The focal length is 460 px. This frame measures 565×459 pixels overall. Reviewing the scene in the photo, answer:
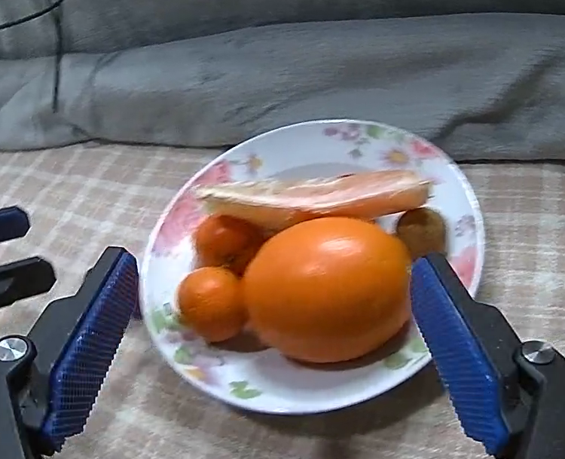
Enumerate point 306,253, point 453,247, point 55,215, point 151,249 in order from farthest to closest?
point 55,215 > point 151,249 > point 453,247 > point 306,253

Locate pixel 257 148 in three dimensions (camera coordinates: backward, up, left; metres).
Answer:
(-0.289, 0.051, 0.016)

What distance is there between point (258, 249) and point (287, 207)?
0.038 metres

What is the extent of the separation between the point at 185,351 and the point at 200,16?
24.4 cm

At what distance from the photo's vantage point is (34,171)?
0.400m

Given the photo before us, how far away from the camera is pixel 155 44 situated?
35.8cm

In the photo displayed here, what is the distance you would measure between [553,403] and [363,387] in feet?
0.399

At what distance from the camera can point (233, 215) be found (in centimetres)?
23.2

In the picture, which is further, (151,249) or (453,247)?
(151,249)

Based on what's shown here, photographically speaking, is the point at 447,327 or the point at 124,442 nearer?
the point at 447,327

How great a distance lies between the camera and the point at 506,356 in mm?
81

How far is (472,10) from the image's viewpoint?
9.80 inches

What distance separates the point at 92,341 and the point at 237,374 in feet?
0.405

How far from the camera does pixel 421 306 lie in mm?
116

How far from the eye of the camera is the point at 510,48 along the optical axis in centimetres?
23.1

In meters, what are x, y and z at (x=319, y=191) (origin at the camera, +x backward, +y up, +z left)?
(-0.217, 0.018, -0.017)

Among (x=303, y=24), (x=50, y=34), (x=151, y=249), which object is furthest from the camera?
(x=50, y=34)

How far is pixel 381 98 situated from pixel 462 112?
0.053 m

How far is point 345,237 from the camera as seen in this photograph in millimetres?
185

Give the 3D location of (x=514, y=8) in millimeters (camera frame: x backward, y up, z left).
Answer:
(-236, 128, -145)

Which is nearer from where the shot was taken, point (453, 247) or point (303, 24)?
point (453, 247)

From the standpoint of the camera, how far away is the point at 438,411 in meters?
0.194

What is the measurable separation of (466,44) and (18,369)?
0.875 feet
